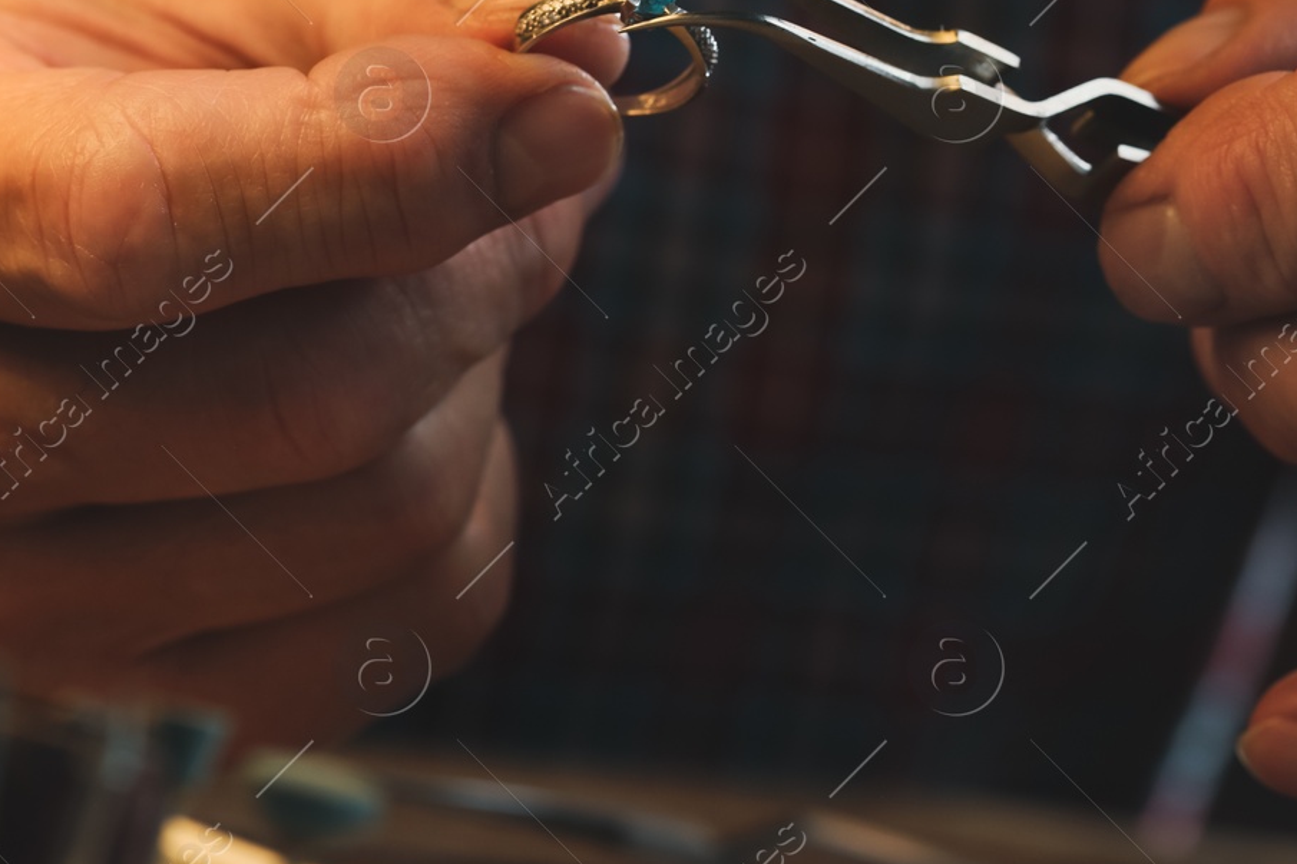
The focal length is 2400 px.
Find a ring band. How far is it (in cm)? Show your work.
Pixel: (629, 7)
Edge pixels: (538, 0), (715, 69)
Span in pixels = √((715 - 538)² + (69 - 0)²) = 190 px
True span ≈ 1.9 cm
Depth = focal length · true span / span in pixels = 2400 · 1.9 / 190 = 24.0 cm
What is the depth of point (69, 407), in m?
0.258
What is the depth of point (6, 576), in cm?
27.2
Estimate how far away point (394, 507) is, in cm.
27.3
